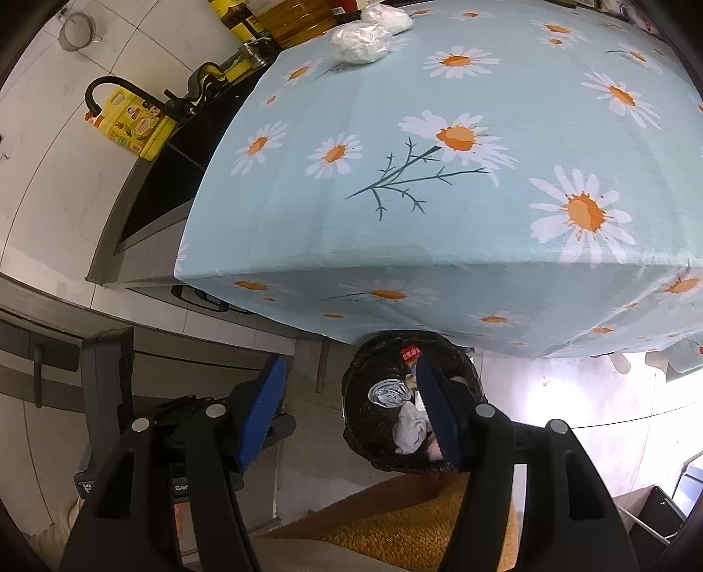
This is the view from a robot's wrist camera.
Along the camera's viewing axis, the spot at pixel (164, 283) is 24.9 cm out.
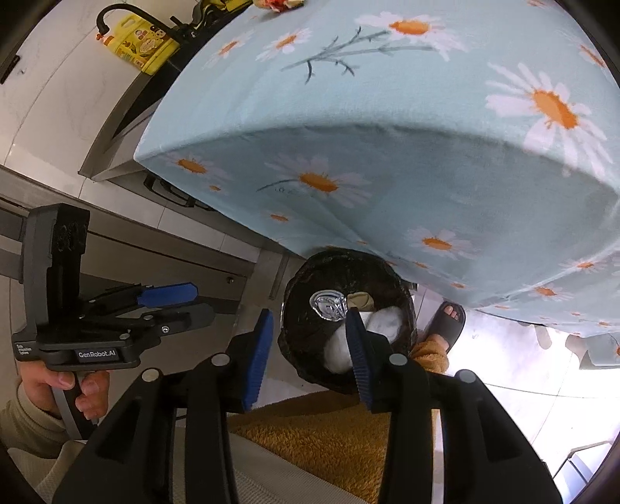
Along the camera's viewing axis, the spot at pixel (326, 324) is 47.3 cm out.
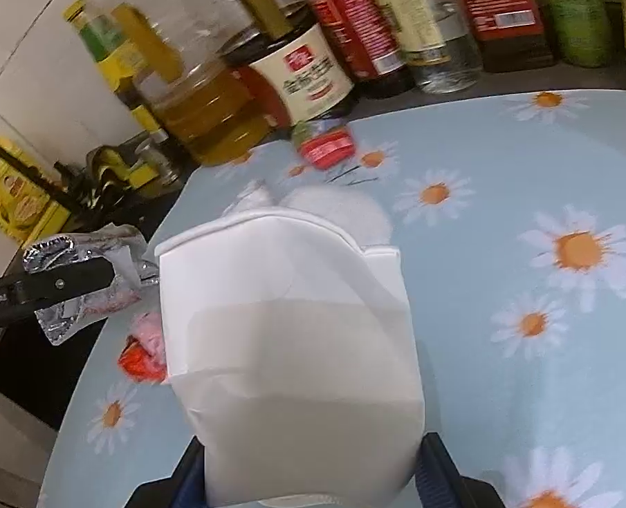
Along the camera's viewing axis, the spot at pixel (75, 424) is 30.9 cm out.
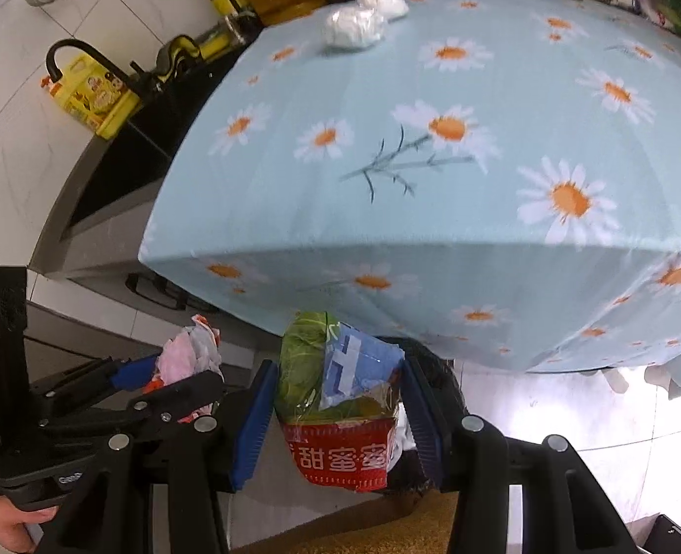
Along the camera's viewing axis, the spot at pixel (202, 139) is 24.6 cm out.
